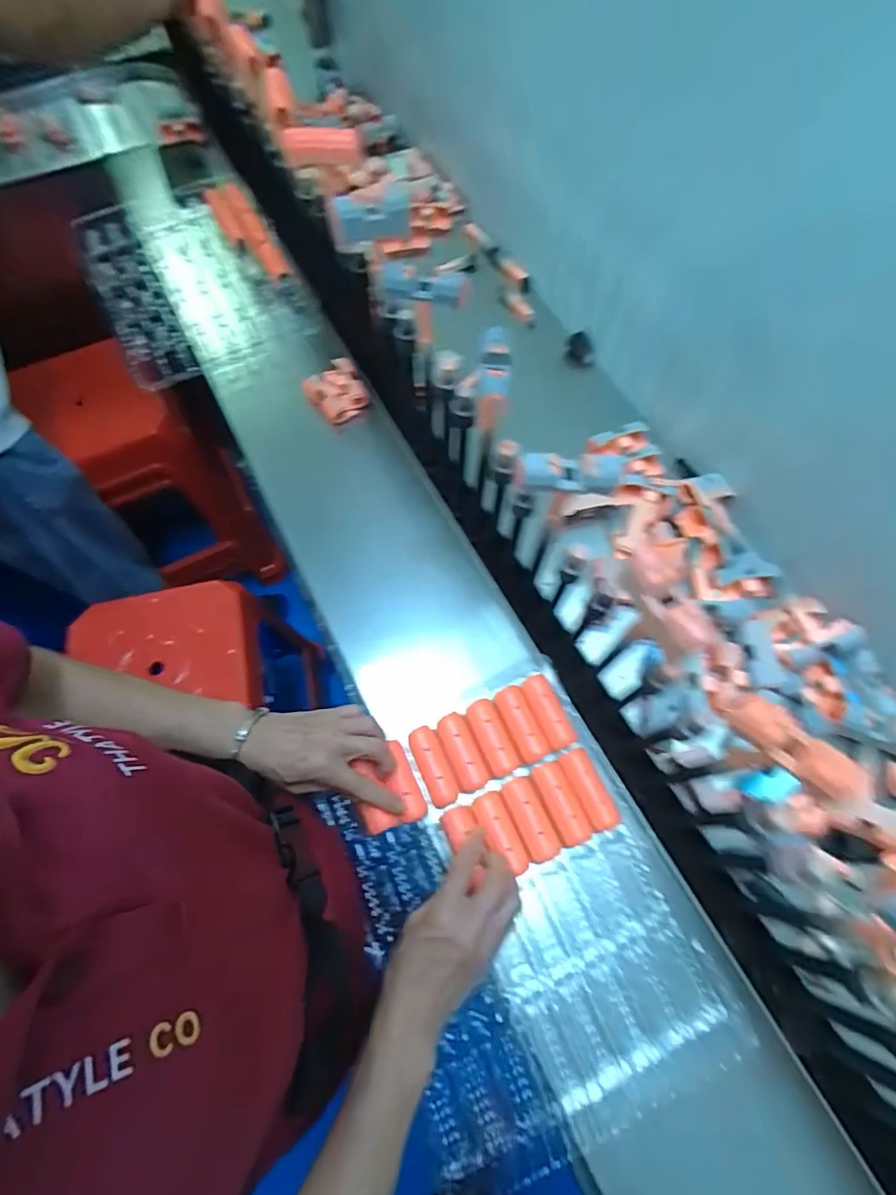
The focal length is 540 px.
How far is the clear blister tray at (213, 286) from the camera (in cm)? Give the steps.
Opposite edges: (148, 187), (234, 367)
Real size ~ 31.0 cm
Size in pixels = sqrt((234 - 148)**2 + (367 - 187)**2) = 199 px
Distance from the camera = focal length * real size / size in pixels = 540 * 31.0 / 199 = 84.1 cm
